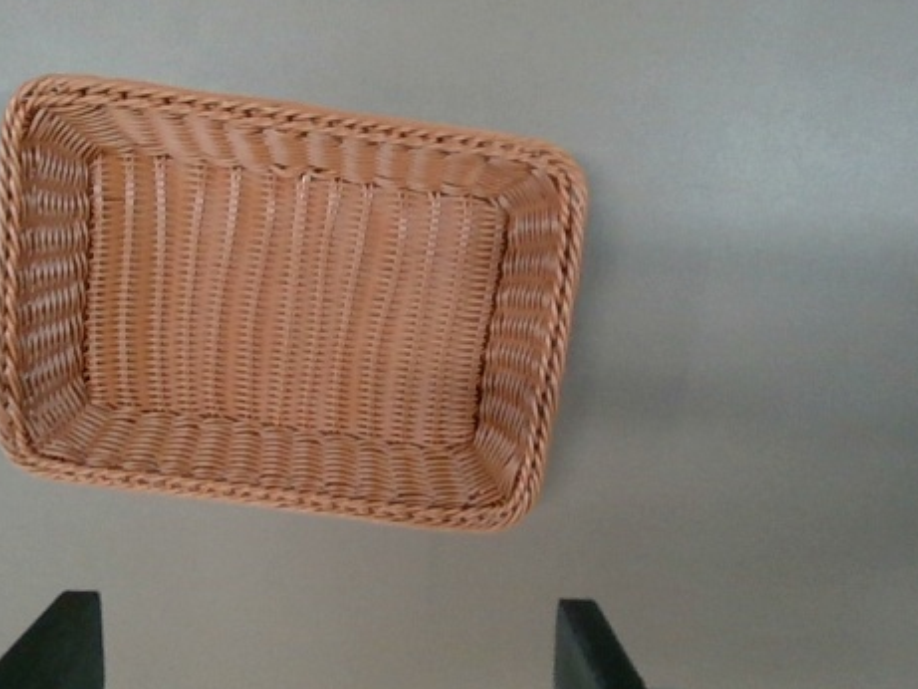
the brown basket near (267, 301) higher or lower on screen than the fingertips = higher
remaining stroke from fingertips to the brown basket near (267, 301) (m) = 0.365
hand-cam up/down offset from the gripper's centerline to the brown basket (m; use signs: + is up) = 0.063
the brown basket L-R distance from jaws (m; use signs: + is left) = 0.065
